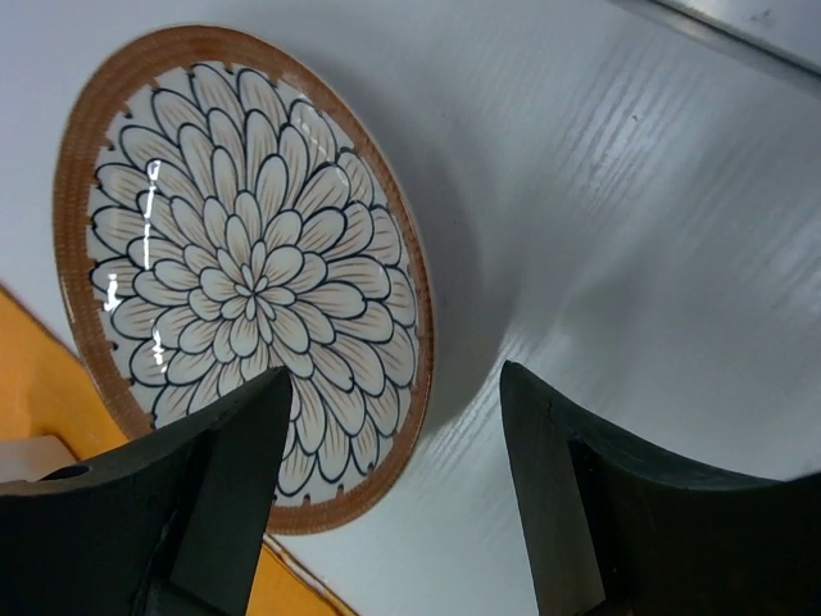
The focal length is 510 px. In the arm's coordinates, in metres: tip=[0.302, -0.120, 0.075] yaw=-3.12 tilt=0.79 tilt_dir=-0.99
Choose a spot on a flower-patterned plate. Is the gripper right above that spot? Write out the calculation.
Flower-patterned plate: at (235, 236)
Where the gripper would land: (424, 359)
Error right in the image ≈ -0.109 m
Error up in the image ≈ 0.035 m
Image right, in the arm's axes = (cos(yaw), sin(yaw)) = (cos(-3.12), sin(-3.12)) = (-1.000, -0.022)
Image up, in the arm's axes = (-sin(yaw), cos(yaw)) = (0.022, -1.000)
Move = error right · image right + error up · image up = -0.109 · (-1.000, -0.022) + 0.035 · (0.022, -1.000) = (0.110, -0.033) m
New position = tip + move = (0.302, -0.120) + (0.110, -0.033) = (0.412, -0.153) m
Distance to move = √(0.110² + (-0.033)²) = 0.115 m
Lined up (within 0.02 m)? 0.115 ≥ 0.02, so no
